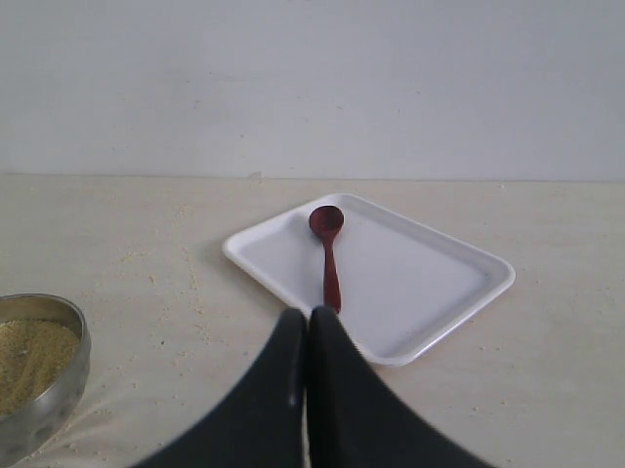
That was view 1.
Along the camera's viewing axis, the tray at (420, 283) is 468 mm out.
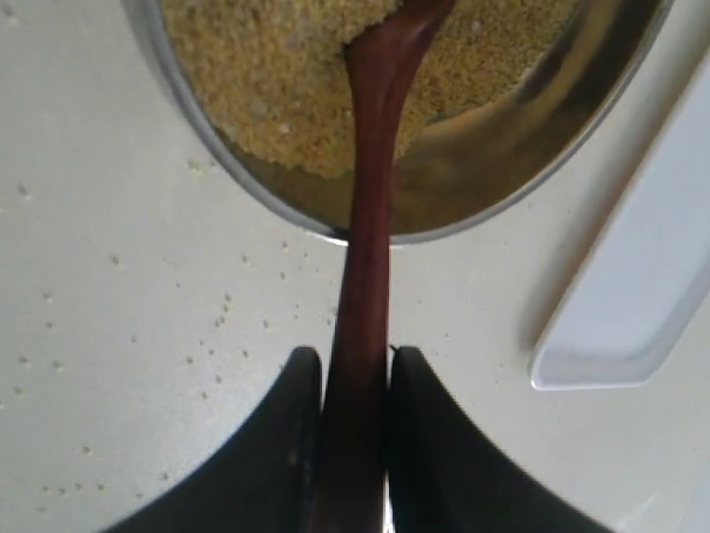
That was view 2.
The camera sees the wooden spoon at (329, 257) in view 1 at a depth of 502 mm.
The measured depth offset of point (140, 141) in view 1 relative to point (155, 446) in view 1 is 396 mm.
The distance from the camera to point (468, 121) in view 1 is 626 mm.
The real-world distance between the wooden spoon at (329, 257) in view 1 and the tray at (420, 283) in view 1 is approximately 96 mm.
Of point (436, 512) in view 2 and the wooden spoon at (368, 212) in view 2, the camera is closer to point (436, 512) in view 2.
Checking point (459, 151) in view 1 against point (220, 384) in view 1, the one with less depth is point (220, 384) in view 1.
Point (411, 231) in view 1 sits 547 mm from the camera.
